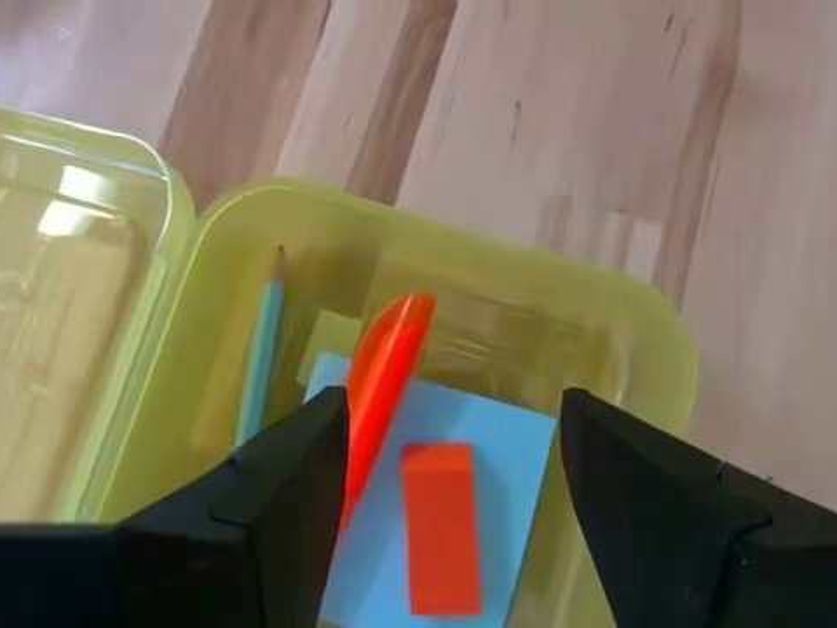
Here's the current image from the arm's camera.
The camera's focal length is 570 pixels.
- Holding the gripper still, which way must the thin blue pencil at x=265, y=356 be shifted, right or left as the camera sees it, to end up at the gripper?
- right
- Once the image is turned upside down by a half-turn rotation, is the red eraser at x=438, y=527 on the left or right of the thin blue pencil at x=265, y=356?
- left
